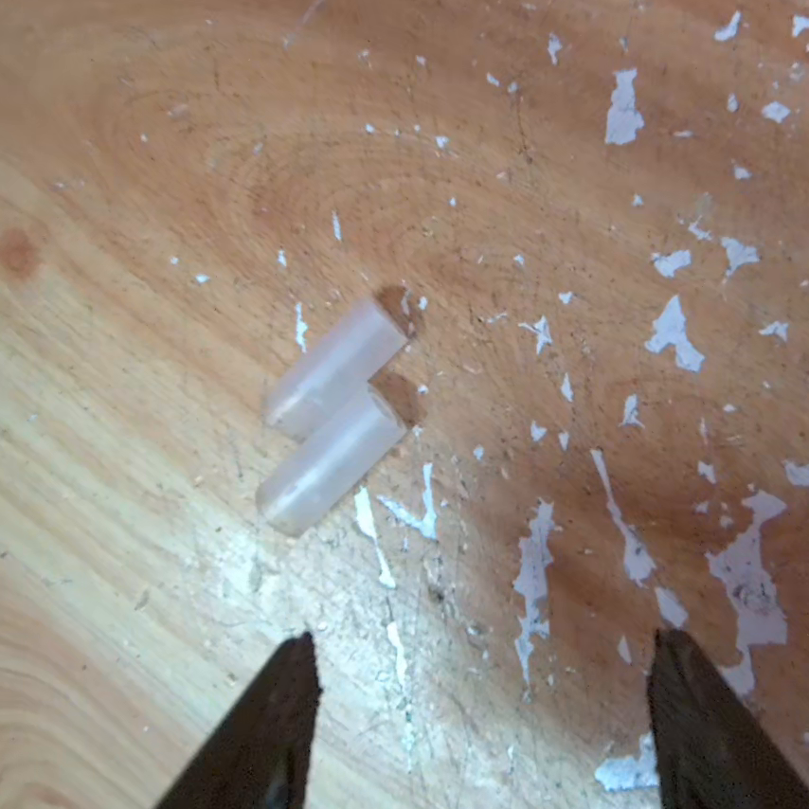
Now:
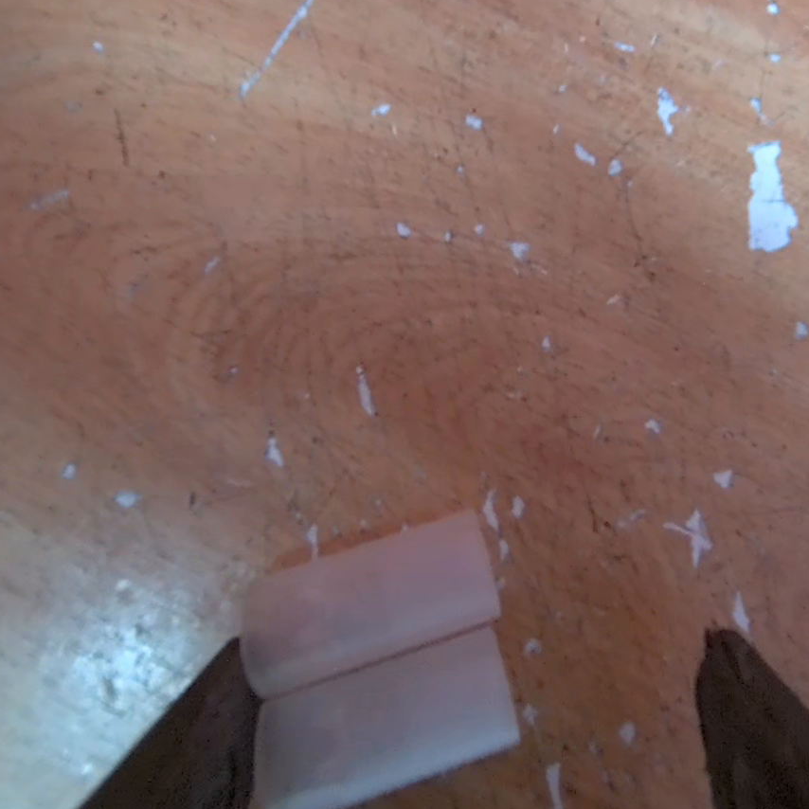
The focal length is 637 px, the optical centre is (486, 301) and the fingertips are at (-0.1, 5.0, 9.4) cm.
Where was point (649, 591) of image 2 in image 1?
[503, 365]
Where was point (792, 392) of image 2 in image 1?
[624, 243]
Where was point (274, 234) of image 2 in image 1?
[294, 130]
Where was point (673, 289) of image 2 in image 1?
[543, 169]
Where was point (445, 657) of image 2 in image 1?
[366, 391]
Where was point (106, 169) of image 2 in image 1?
[207, 92]
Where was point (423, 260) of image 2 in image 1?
[380, 147]
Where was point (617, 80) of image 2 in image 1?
[521, 28]
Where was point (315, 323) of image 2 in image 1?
[312, 184]
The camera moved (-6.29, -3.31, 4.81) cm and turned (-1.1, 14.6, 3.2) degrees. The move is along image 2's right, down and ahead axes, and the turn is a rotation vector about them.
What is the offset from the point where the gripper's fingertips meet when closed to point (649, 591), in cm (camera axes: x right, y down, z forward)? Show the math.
Match in image 1: (503, 365)
Lens distortion: small
With the camera's turn undone = (503, 365) rotated by (1.1, -14.6, -3.2) degrees = (342, 358)
Disparity in x = 342 - 649 = -307 px
Pixels from centre = 342 - 486 = -144 px
Depth = (focal length * move right - pixels from centre * move ahead) / disparity = (637 * (-6.29) - (-144) * 4.81) / (-307) = (-4006.73 - (-692.64)) / (-307) = -3314.09 / (-307) = 10.8 cm
Right of the camera: about 2.8 cm
Down from the camera: about 4.6 cm
From the fingertips = (right, down, depth) - fingertips = (2.8, 4.6, 10.8) - (-0.1, 5.0, 9.4) = (2.9, -0.4, 1.4) cm
Between the fingers? maybe
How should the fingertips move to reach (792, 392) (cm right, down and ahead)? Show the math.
Match in image 1: (624, 243)
Lens distortion: small
With the camera's turn undone = (624, 243) rotated by (1.1, -14.6, -3.2) degrees = (456, 229)
Disparity in x = 456 - 792 = -336 px
Pixels from centre = 456 - 486 = -30 px
Depth = (focal length * move right - pixels from centre * move ahead) / disparity = (637 * (-6.29) - (-30) * 4.81) / (-336) = (-4006.73 - (-144.3)) / (-336) = -3862.43 / (-336) = 11.5 cm
Right of the camera = (x - centre x) * depth / focal length = (792 - 486) * 11.5 / 637 = 5.5 cm
Down from the camera = (y - centre y) * depth / focal length = (392 - 301) * 11.5 / 637 = 1.6 cm
From the fingertips = (right, down, depth) - fingertips = (5.5, 1.6, 11.5) - (-0.1, 5.0, 9.4) = (5.6, -3.4, 2.1) cm
Between the fingers? no
